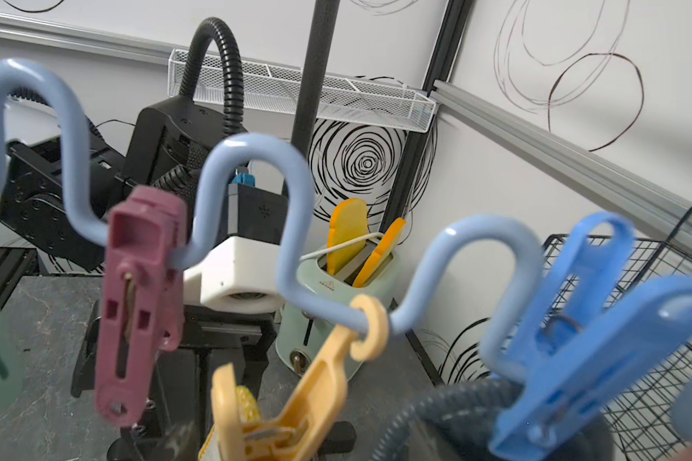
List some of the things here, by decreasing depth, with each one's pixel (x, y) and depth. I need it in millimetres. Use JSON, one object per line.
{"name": "white wire shelf", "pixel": [272, 81], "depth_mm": 620}
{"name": "yellow kitchen utensil", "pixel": [348, 221], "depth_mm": 617}
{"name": "yellow kitchen utensil", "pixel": [383, 250], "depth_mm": 578}

